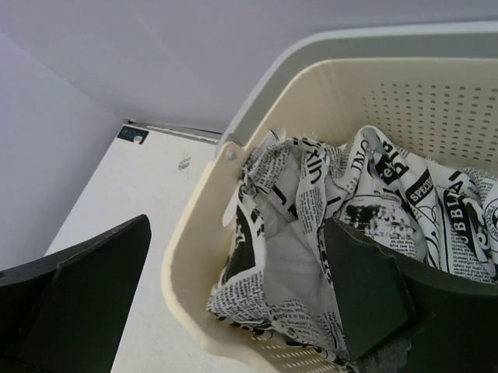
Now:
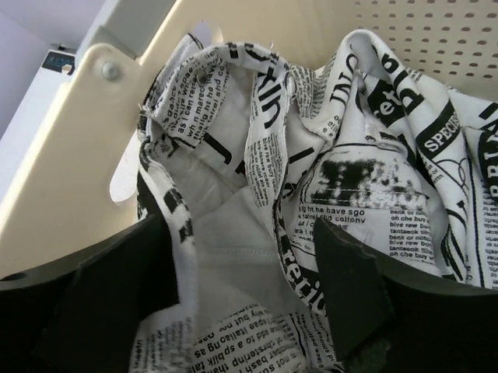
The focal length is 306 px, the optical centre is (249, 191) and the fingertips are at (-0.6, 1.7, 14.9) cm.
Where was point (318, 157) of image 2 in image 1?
[344, 203]
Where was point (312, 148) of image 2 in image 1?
[339, 196]
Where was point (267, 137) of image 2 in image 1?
[312, 189]
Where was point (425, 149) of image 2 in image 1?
[410, 199]
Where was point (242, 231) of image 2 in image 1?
[292, 250]
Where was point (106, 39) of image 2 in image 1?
[231, 139]
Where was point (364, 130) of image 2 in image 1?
[373, 186]
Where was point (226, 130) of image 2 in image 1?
[285, 183]
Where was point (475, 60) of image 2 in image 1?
[442, 144]
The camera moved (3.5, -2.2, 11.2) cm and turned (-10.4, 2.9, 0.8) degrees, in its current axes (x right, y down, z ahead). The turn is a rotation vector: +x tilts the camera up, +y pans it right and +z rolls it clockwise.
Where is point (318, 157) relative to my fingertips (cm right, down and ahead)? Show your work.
Same point in image 1: (344, 203)
Lens distortion: small, but there's too little parallax to triangulate reliably
Estimated depth ≈ 18.4 cm
Right of the camera = (x − centre x) × depth ÷ focal length = (318 − 249) × 18.4 ÷ 306 = 4.1 cm
Down from the camera = (y − centre y) × depth ÷ focal length = (157 − 191) × 18.4 ÷ 306 = -2.0 cm
From the fingertips = (right, down, depth) − fingertips = (4.1, -2.0, 18.4) − (-0.6, 1.7, 14.9) = (4.7, -3.7, 3.5) cm
Between the fingers? no
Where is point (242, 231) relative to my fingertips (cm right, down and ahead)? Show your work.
Same point in image 1: (292, 250)
Lens distortion: small
Without the rotation = (292, 250) rotated by (10.4, -2.9, -0.8) degrees = (276, 193)
Disparity in y = 193 − 231 = -38 px
Pixels from centre = 193 − 191 = 2 px
Depth = (focal length × move down − pixels from centre × move ahead) ÷ disparity = (306 × (-2.2) − 2 × 11.2) ÷ (-38) = (-673.2 − 22.4) ÷ (-38) = -695.6 ÷ (-38) = 18.3 cm
Right of the camera = (x − centre x) × depth ÷ focal length = (242 − 249) × 18.3 ÷ 306 = -0.4 cm
Down from the camera = (y − centre y) × depth ÷ focal length = (231 − 191) × 18.3 ÷ 306 = 2.4 cm
From the fingertips = (right, down, depth) − fingertips = (-0.4, 2.4, 18.3) − (-0.6, 1.7, 14.9) = (0.2, 0.7, 3.4) cm
Between the fingers? no
